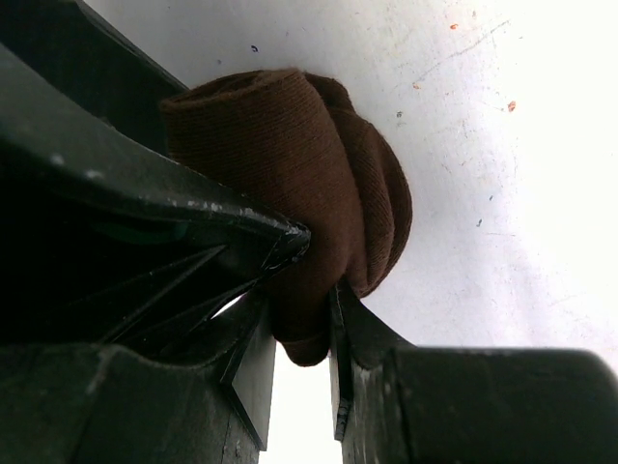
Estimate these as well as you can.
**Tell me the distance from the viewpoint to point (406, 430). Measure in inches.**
Maybe 1.4 in.

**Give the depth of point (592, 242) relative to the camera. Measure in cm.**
Looks like 12.3 cm.

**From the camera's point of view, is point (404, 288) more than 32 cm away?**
no

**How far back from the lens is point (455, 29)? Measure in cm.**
Looks like 10.1 cm.

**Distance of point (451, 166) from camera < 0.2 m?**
yes

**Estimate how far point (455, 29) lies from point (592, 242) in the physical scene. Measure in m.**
I get 0.082 m.

